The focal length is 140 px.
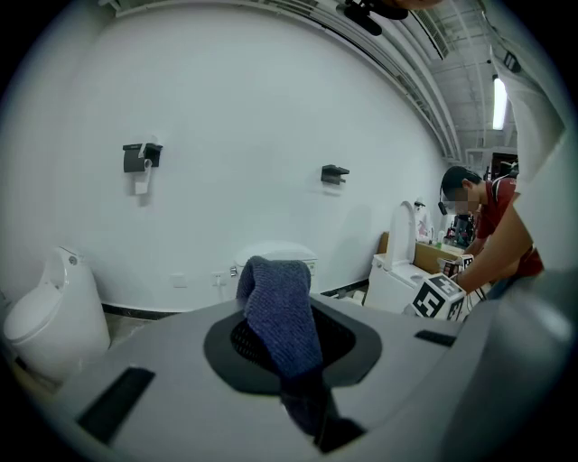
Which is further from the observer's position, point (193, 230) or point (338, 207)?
point (338, 207)

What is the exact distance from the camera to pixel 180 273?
26.20 inches

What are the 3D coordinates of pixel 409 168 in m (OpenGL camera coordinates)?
(1.551, 0.790, -1.310)

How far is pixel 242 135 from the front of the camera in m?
0.629

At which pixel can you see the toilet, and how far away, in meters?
[276,256], 0.555 meters

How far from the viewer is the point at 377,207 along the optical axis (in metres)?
1.174

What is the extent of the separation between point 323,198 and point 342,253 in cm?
51.8

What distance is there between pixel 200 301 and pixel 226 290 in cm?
20.4

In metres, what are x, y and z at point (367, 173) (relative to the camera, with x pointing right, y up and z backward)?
(0.678, 0.484, -1.026)

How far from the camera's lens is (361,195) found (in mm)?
1051

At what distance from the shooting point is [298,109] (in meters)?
0.694

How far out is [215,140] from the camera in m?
0.583

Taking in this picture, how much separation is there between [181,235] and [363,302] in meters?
1.479

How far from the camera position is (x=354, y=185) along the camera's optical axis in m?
0.997

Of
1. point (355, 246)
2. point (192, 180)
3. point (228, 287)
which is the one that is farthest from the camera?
point (355, 246)

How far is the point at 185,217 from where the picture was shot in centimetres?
62.0

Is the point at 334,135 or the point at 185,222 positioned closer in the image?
the point at 185,222

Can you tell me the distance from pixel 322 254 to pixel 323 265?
0.365ft
